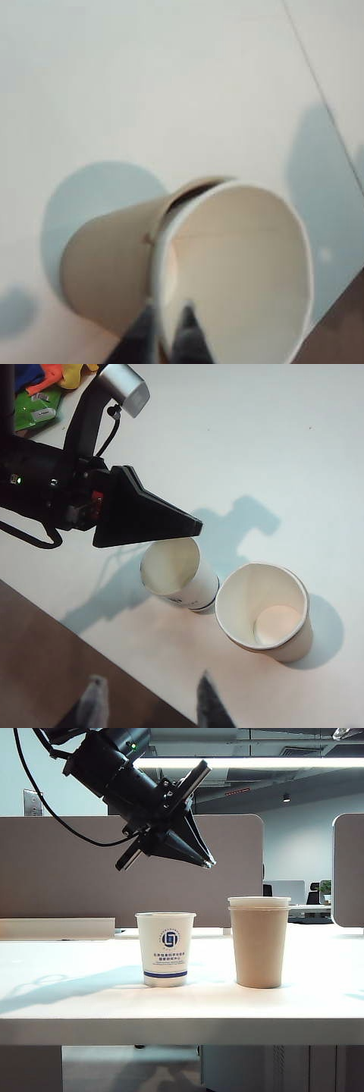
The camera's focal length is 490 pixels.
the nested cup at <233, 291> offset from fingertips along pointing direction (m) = 0.089
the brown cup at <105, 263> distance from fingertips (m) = 0.110
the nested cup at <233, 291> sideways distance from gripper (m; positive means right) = 0.016
